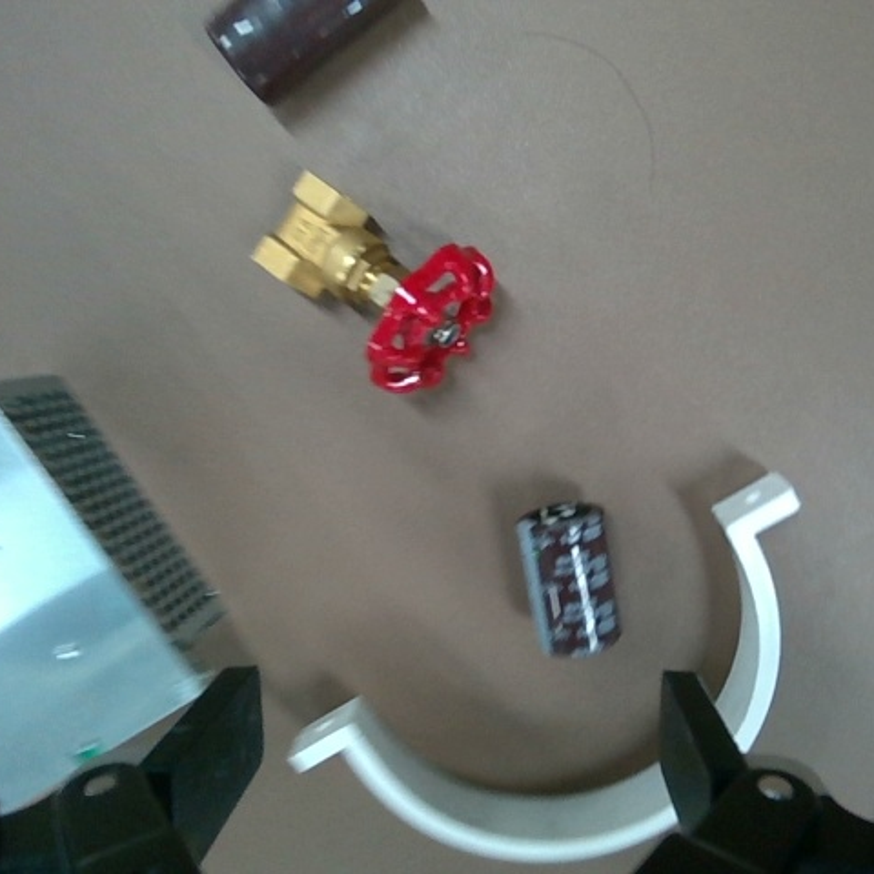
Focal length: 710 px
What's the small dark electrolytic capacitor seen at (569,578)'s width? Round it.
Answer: 1 inch.
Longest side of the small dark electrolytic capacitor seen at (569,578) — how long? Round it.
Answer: 2 inches.
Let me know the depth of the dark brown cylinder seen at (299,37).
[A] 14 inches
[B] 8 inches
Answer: B
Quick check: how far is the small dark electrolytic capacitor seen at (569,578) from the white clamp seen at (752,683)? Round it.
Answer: 3 inches.
